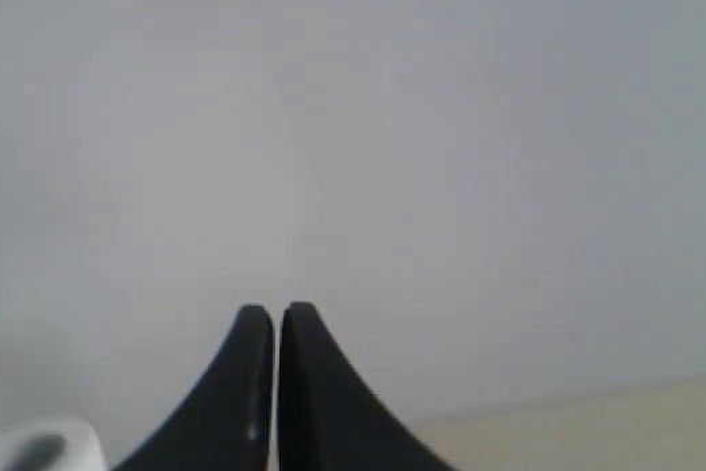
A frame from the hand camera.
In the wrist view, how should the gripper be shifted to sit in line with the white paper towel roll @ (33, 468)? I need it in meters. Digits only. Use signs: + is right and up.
-0.15, -0.25

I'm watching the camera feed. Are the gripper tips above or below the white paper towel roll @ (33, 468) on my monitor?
above

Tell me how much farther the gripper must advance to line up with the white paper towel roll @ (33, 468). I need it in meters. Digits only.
0.24

